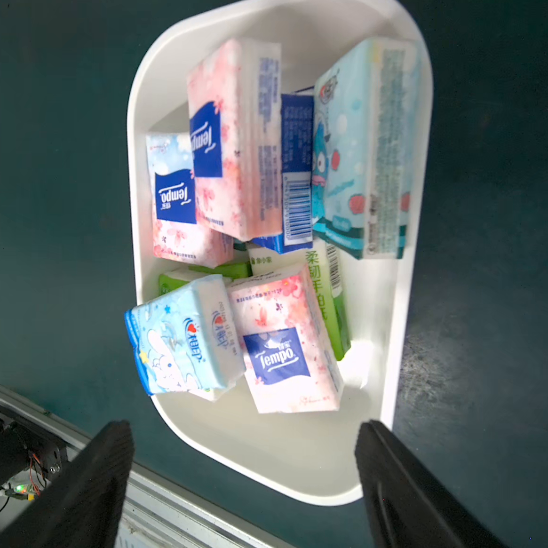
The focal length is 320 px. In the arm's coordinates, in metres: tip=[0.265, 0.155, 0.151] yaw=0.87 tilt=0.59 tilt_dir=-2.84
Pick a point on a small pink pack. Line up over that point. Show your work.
Small pink pack: pixel (294, 378)
Where the gripper would land: (337, 325)
Error right in the picture ≈ -0.015 m
Error up in the picture ≈ -0.021 m
Picture right, in the arm's axes = (cos(yaw), sin(yaw)) = (cos(0.87), sin(0.87)) = (0.645, 0.764)
Picture up, in the arm's axes = (-sin(yaw), cos(yaw)) = (-0.764, 0.645)
Move = error right * picture right + error up * picture up = -0.015 * (0.645, 0.764) + (-0.021) * (-0.764, 0.645) = (0.006, -0.025) m
New position = tip + move = (0.265, 0.155) + (0.006, -0.025) = (0.271, 0.130) m
Distance to move = sqrt(0.006^2 + (-0.025)^2) = 0.026 m
Lined up already (within 0.02 m)? 0.026 >= 0.02, so no
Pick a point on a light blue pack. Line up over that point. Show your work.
Light blue pack: pixel (366, 92)
Where the gripper would land: (337, 325)
Error right in the picture ≈ 0.018 m
Error up in the picture ≈ 0.106 m
Picture right, in the arm's axes = (cos(yaw), sin(yaw)) = (cos(0.87), sin(0.87)) = (0.645, 0.764)
Picture up, in the arm's axes = (-sin(yaw), cos(yaw)) = (-0.764, 0.645)
Move = error right * picture right + error up * picture up = 0.018 * (0.645, 0.764) + 0.106 * (-0.764, 0.645) = (-0.069, 0.082) m
New position = tip + move = (0.265, 0.155) + (-0.069, 0.082) = (0.196, 0.237) m
Distance to move = sqrt((-0.069)^2 + 0.082^2) = 0.107 m
Lined up already (within 0.02 m)? 0.107 >= 0.02, so no
